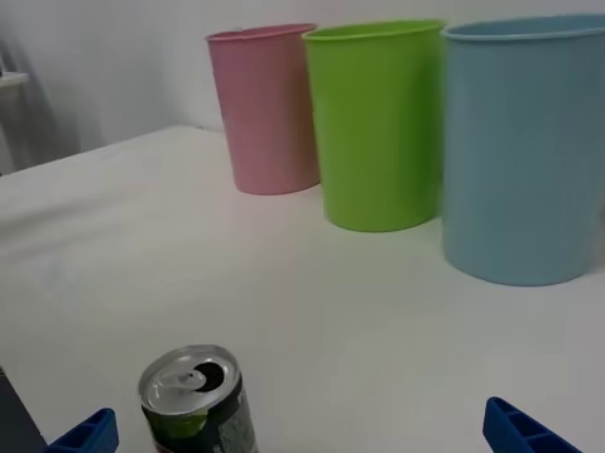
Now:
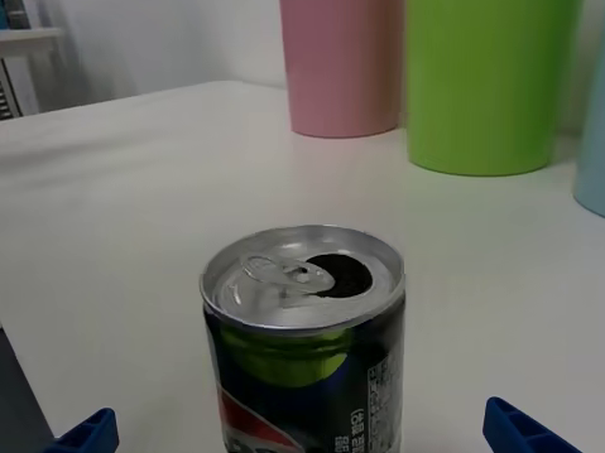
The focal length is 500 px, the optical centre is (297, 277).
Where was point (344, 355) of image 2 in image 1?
[205, 421]
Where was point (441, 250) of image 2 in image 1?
[333, 305]
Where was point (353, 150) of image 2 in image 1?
[282, 208]
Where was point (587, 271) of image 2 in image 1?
[430, 318]
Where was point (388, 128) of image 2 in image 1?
[314, 182]
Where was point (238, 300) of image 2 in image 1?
[157, 396]
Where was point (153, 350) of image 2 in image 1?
[124, 400]
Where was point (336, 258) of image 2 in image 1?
[209, 366]
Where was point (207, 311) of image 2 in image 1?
[142, 405]
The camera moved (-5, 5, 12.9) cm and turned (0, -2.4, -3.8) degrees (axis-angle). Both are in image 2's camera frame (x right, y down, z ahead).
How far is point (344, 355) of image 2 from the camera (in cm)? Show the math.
In image 1: (205, 421)
Lens distortion: small
Without the rotation = (205, 421) rotated by (0, 2.4, 3.8) degrees = (217, 414)
Shift in x = 217 − 344 = -127 px
Pixels from centre = 217 − 297 = -80 px
Depth = (focal length × move right − pixels from centre × move ahead) ÷ shift = (500 × (-5) − (-80) × 12.9) ÷ (-127) = (-2500 − (-1032)) ÷ (-127) = -1468 ÷ (-127) = 11.6 cm
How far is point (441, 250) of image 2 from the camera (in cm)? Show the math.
In image 1: (333, 305)
Lens distortion: small
Without the rotation = (333, 305) rotated by (0, 2.4, 3.8) degrees = (352, 308)
Shift in x = 352 − 441 = -89 px
Pixels from centre = 352 − 297 = 55 px
Depth = (focal length × move right − pixels from centre × move ahead) ÷ shift = (500 × (-5) − 55 × 12.9) ÷ (-89) = (-2500 − 709.5) ÷ (-89) = -3209.5 ÷ (-89) = 36.1 cm
